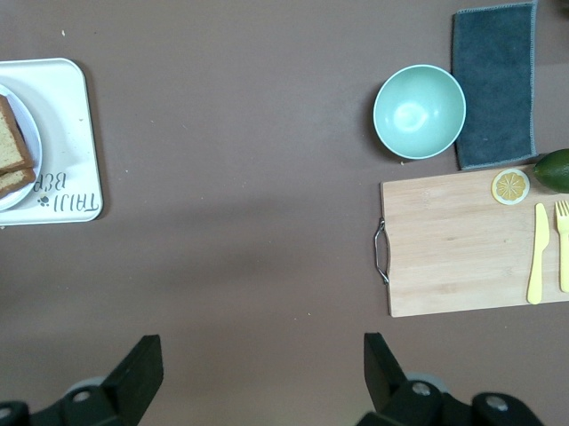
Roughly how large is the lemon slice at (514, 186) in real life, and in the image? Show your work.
Actual span ~ 6.0 cm
Edges: (492, 186), (529, 186)
Apparent span = 529 - 492 = 37 px
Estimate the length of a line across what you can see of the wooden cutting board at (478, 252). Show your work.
Actual span ~ 23.5 cm
Edges: (472, 171), (483, 308)
Apparent span = sqrt((483 - 472)**2 + (308 - 171)**2) = 137 px
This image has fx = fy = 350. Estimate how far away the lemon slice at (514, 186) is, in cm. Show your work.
Depth = focal length * actual span / apparent span = 350 * 6.0 / 37 = 56.8 cm
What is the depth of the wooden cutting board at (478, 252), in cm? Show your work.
Depth = focal length * actual span / apparent span = 350 * 23.5 / 137 = 60.0 cm
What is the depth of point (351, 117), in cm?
55.1
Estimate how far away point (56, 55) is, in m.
0.551
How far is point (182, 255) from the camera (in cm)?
59.9
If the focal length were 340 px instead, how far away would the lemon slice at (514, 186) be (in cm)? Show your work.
Depth = focal length * actual span / apparent span = 340 * 6.0 / 37 = 55.1 cm
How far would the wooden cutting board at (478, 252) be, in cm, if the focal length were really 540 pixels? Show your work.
Depth = focal length * actual span / apparent span = 540 * 23.5 / 137 = 92.6 cm
